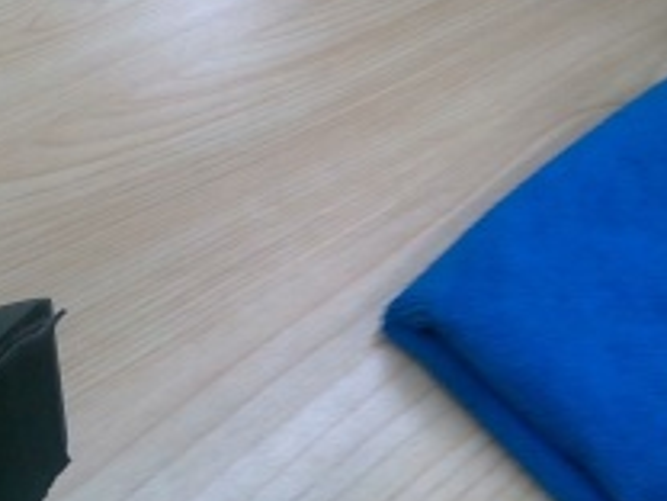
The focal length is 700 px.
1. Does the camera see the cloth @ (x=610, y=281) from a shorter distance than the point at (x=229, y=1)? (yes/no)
Yes.
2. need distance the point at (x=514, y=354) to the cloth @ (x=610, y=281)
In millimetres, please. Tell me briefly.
Around 41 millimeters.
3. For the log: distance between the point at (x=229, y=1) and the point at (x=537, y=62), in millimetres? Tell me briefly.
Approximately 122 millimeters.
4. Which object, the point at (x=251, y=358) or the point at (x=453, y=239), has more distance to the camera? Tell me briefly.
That would be the point at (x=453, y=239).
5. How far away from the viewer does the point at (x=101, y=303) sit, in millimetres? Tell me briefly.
Looks like 195 millimeters.
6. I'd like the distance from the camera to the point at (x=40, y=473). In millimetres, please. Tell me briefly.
Maybe 79 millimeters.
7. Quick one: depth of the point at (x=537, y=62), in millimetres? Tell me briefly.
Roughly 278 millimeters.
